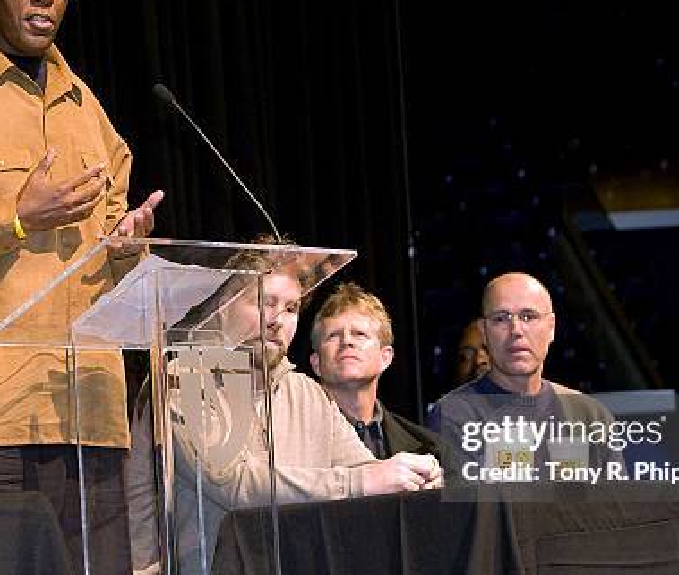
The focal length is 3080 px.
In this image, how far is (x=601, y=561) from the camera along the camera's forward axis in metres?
4.50

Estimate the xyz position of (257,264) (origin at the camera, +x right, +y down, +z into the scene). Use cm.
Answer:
(-10, -3, 376)

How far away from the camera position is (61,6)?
5237mm

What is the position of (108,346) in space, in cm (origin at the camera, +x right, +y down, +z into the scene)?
(-30, 8, 401)

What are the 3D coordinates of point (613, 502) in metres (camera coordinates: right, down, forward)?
(0.40, 0.32, 4.53)

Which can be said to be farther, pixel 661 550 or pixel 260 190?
pixel 260 190

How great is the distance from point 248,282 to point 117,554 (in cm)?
50

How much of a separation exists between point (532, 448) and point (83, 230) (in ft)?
3.35

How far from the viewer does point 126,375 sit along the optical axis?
4.34m

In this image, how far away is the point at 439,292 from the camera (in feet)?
45.9

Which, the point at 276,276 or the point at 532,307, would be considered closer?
the point at 276,276

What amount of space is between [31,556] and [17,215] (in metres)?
1.50

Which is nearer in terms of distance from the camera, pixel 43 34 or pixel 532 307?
pixel 43 34

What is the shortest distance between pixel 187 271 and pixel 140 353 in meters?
0.44

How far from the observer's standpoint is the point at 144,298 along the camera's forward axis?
12.2ft

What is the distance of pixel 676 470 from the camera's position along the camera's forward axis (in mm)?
4549

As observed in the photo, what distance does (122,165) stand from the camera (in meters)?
5.54

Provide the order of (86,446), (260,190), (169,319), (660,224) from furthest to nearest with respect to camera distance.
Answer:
(660,224)
(260,190)
(86,446)
(169,319)

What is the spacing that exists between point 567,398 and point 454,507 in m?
0.42

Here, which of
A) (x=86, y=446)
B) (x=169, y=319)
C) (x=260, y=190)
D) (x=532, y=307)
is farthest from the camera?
(x=260, y=190)

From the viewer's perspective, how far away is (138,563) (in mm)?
3960

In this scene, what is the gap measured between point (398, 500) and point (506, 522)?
6.6 inches

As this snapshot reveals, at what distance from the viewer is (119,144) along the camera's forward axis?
218 inches
